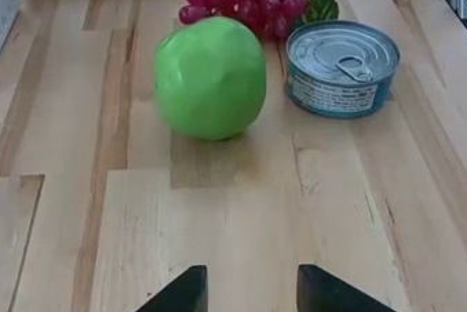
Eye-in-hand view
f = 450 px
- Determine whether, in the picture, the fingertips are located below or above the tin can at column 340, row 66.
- Below.
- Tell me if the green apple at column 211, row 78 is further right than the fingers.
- No.
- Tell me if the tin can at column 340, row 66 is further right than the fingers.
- Yes.
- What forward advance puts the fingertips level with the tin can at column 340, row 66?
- 25.0 cm.
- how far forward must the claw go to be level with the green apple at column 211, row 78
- 18.9 cm.
